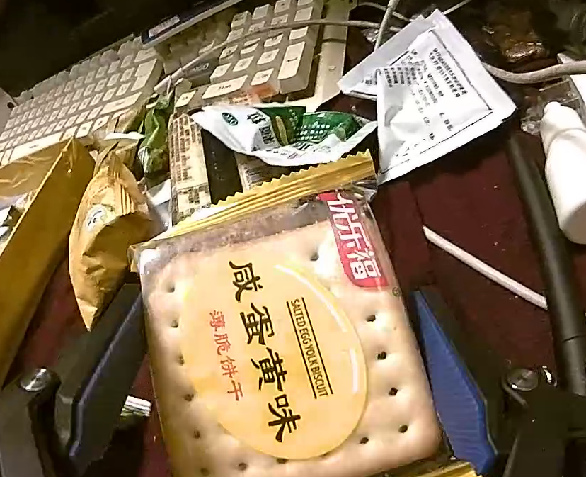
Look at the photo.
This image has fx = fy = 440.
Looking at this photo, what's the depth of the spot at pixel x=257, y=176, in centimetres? Roughly 17.4 cm from the viewpoint.
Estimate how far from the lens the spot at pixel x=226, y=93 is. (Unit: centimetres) It's about 23.6 cm away.
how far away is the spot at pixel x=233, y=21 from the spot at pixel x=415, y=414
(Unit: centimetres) Close to 27.1 cm.
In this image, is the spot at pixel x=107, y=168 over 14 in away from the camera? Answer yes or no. No
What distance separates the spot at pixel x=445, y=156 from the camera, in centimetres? The spot at pixel x=445, y=156 sits about 16.9 cm away.
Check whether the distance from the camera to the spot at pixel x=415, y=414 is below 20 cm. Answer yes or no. Yes
